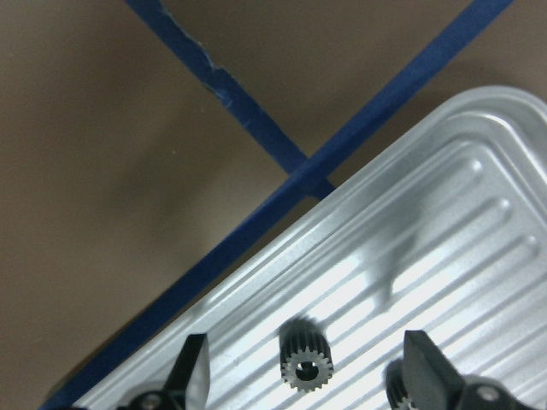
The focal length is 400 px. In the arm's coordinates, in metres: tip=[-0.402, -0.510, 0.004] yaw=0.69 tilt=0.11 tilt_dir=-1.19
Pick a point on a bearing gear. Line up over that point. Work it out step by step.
Bearing gear: pixel (305, 363)
Spot straight below the gripper: (305, 350)
Gap right in the image ≈ 0.001 m
Gap up in the image ≈ -0.007 m
Image right, in the arm's axes = (cos(yaw), sin(yaw)) = (cos(0.69), sin(0.69)) = (0.771, 0.637)
Image up, in the arm's axes = (-sin(yaw), cos(yaw)) = (-0.637, 0.771)
Move = gap right × image right + gap up × image up = 0.001 × (0.771, 0.637) + (-0.007) × (-0.637, 0.771) = (0.005, -0.005) m
Target = tip + move = (-0.402, -0.510) + (0.005, -0.005) = (-0.397, -0.515) m
Length of the move = √(0.005² + (-0.005)²) = 0.007 m
Already lined up (within 0.02 m)? 0.007 < 0.02, so yes
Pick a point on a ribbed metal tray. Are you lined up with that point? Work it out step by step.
Ribbed metal tray: pixel (444, 214)
Spot straight below the gripper: (305, 350)
Gap right in the image ≈ 0.055 m
Gap up in the image ≈ 0.054 m
Image right, in the arm's axes = (cos(yaw), sin(yaw)) = (cos(0.69), sin(0.69)) = (0.771, 0.637)
Image up, in the arm's axes = (-sin(yaw), cos(yaw)) = (-0.637, 0.771)
Move = gap right × image right + gap up × image up = 0.055 × (0.771, 0.637) + 0.054 × (-0.637, 0.771) = (0.008, 0.077) m
Target = tip + move = (-0.402, -0.510) + (0.008, 0.077) = (-0.394, -0.433) m
Length of the move = √(0.008² + 0.077²) = 0.077 m
Lined up (within 0.02 m)? 0.077 ≥ 0.02, so no
